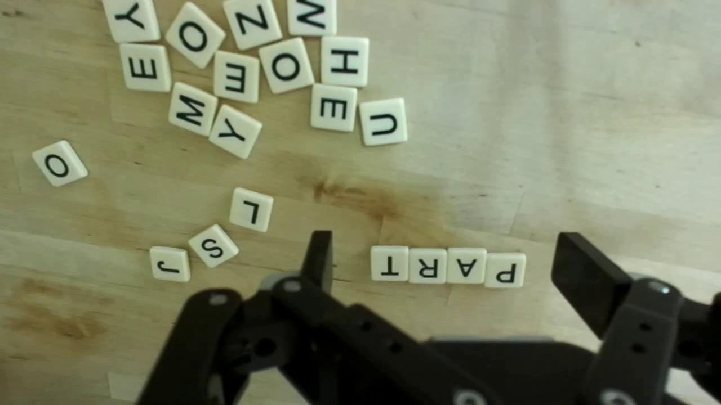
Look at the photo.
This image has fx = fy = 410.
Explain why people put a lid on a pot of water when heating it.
A lid keeps heat and steam in, so the water boils sooner.

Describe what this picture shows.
A black gripper is over a pale wooden surface scattered with white letter tiles, four of which are lined up in a row between its jaws.

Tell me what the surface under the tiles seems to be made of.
It seems to be made of light-coloured wood.

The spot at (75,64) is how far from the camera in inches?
7.0

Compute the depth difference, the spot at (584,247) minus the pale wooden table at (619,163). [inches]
-1.5

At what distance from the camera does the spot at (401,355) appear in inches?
3.2

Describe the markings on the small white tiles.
Each tile has a single black capital letter on it.

